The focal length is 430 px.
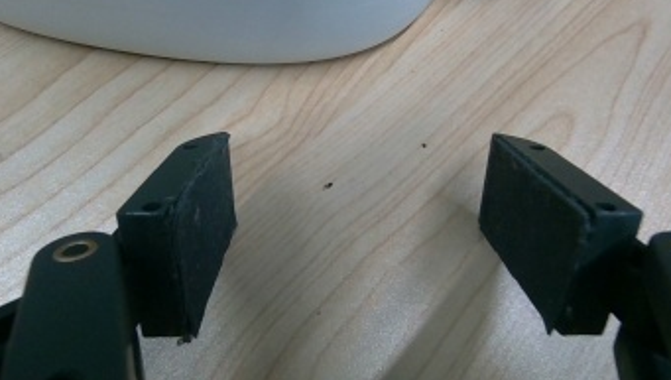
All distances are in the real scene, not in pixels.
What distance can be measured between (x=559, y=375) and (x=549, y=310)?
31mm

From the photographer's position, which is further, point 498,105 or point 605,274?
point 498,105

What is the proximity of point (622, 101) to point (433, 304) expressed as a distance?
85 millimetres

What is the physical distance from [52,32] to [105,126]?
35mm

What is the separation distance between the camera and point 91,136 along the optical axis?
0.117 meters

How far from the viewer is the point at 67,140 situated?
0.380ft

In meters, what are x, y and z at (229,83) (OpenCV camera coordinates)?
(-0.031, -0.031, 0.125)

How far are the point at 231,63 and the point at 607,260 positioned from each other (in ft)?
0.354

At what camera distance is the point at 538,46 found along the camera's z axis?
13.4cm

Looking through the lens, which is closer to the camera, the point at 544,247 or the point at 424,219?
the point at 544,247

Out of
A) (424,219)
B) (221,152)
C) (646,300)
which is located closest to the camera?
(646,300)

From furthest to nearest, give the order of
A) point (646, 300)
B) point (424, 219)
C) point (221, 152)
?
point (424, 219) > point (221, 152) > point (646, 300)

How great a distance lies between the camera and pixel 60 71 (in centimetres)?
12.6

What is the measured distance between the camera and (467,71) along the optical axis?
12.9 cm

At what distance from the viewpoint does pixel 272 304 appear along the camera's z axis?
0.326 feet

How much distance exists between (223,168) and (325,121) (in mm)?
39

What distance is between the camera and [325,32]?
0.376ft

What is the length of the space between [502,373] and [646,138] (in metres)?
0.079

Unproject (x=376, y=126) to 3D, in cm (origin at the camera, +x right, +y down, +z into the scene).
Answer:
(1.2, -1.8, 12.0)

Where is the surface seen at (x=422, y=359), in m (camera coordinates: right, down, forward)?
(0.019, 0.037, 0.095)

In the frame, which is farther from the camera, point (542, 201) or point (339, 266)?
point (339, 266)

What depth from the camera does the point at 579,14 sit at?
0.458 ft

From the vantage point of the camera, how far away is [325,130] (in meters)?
0.119
